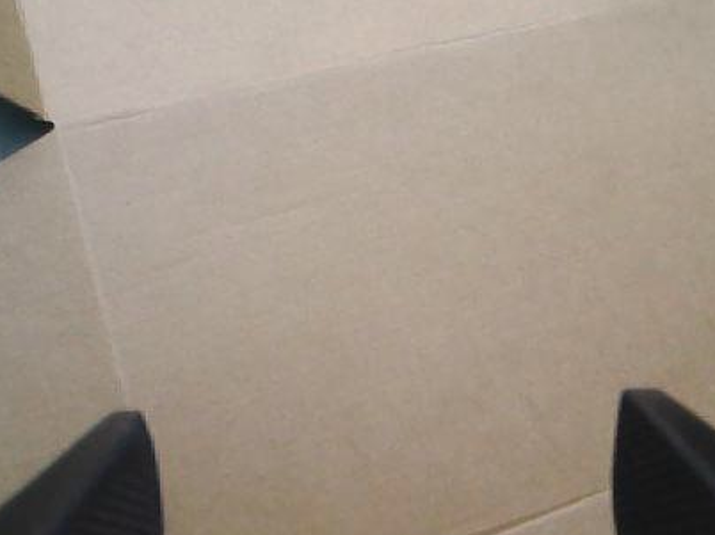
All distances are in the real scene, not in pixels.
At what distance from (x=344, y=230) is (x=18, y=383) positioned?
12.7 centimetres

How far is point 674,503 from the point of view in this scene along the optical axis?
99mm

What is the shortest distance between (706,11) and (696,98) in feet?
0.132

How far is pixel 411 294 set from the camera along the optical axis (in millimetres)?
336

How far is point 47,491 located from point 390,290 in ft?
0.802

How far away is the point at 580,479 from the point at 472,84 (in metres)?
0.160

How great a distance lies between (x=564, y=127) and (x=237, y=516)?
197mm

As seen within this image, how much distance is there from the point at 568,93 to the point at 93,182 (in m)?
0.191

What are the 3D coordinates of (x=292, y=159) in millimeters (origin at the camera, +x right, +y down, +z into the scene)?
(-25, -42, 336)

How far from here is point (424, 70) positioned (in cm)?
34.9

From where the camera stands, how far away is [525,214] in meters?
0.349

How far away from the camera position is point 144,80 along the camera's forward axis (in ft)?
1.082

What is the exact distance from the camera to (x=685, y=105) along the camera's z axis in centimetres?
36.7

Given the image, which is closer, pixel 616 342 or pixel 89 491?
pixel 89 491

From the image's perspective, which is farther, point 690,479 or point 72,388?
point 72,388

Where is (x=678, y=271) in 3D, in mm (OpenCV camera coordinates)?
(131, 1, 357)

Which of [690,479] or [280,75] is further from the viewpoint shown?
[280,75]

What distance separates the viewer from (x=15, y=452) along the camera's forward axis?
0.306 metres

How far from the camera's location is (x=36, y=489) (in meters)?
0.096

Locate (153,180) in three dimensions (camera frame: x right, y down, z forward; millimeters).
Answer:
(-75, -32, 326)

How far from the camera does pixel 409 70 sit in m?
0.348
